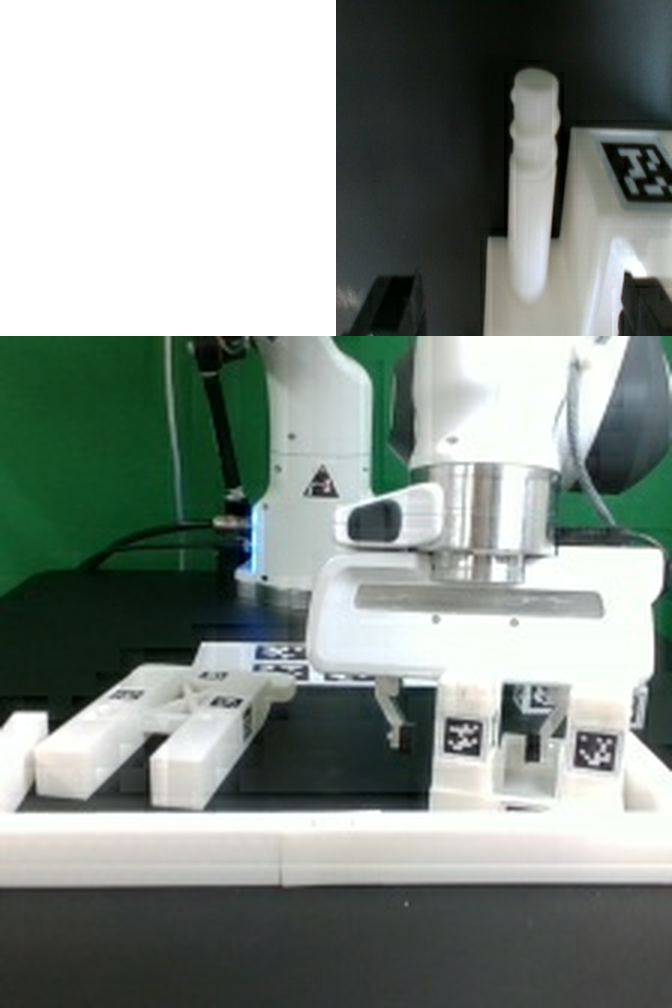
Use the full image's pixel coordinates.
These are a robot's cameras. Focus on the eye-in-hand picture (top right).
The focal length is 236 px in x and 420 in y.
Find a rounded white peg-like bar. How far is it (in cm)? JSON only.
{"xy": [536, 165], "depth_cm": 7.1}
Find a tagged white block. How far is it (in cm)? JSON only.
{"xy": [621, 173], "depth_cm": 7.6}
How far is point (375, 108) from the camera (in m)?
0.09
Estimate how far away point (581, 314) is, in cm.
7.9
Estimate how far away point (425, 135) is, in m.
0.09
